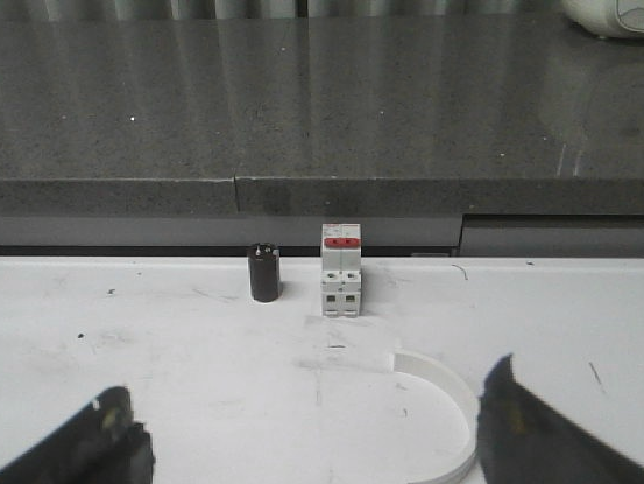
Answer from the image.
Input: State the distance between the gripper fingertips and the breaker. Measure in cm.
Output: 40.1 cm
